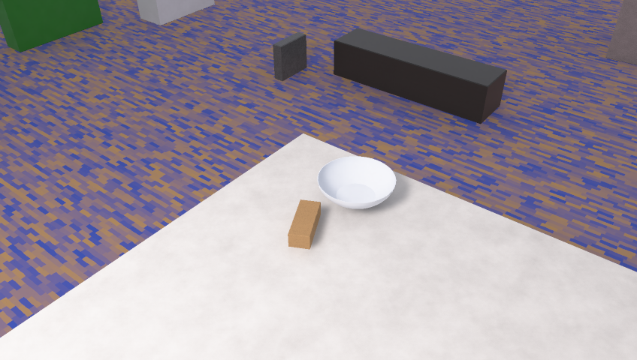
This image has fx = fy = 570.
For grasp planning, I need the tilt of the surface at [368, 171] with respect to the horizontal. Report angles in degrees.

46 deg

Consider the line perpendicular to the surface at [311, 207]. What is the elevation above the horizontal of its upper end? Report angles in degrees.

90 deg

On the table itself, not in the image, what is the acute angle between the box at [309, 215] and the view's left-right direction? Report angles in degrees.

79 deg

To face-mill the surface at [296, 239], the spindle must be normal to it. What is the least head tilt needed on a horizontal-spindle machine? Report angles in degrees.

1 deg

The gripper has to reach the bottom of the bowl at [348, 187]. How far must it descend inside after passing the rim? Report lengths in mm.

46 mm

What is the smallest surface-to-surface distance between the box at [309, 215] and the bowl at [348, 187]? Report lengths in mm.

16 mm

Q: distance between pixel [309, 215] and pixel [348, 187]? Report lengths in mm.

155 mm

